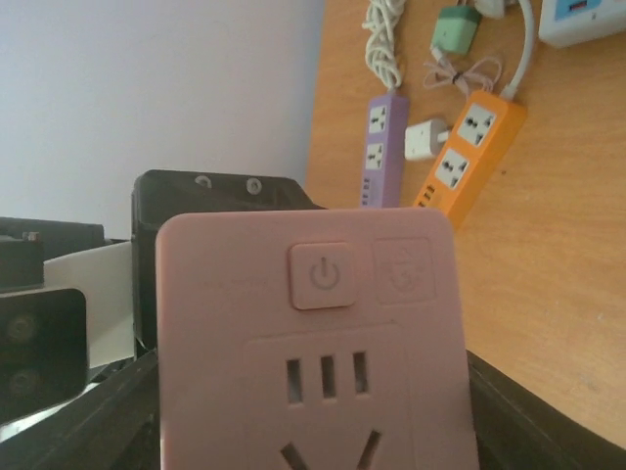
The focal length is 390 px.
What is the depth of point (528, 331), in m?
0.36
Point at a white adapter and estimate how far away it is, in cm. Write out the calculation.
Pixel: (425, 139)
Endpoints: (423, 122), (429, 158)
Size in the image = √((429 - 423)² + (158 - 122)²) = 36 px
Real size ≈ 4.3 cm
Depth = focal length × real size / size in the image = 390 × 4.3 / 36 = 46.6 cm
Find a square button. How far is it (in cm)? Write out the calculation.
Pixel: (323, 276)
Endpoints: (319, 242), (324, 307)
Size in the image = √((324 - 319)² + (307 - 242)²) = 65 px
Real size ≈ 1.2 cm
Depth = focal length × real size / size in the image = 390 × 1.2 / 65 = 7.2 cm
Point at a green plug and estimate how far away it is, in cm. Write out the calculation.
Pixel: (455, 29)
Endpoints: (436, 22), (475, 35)
Size in the image = √((475 - 436)² + (35 - 22)²) = 41 px
Real size ≈ 4.5 cm
Depth = focal length × real size / size in the image = 390 × 4.5 / 41 = 42.8 cm
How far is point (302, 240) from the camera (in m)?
0.08
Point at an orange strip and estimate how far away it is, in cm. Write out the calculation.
Pixel: (469, 157)
Endpoints: (445, 143), (494, 170)
Size in the image = √((494 - 445)² + (170 - 143)²) = 56 px
Real size ≈ 5.7 cm
Depth = focal length × real size / size in the image = 390 × 5.7 / 56 = 39.7 cm
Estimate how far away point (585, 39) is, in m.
0.32
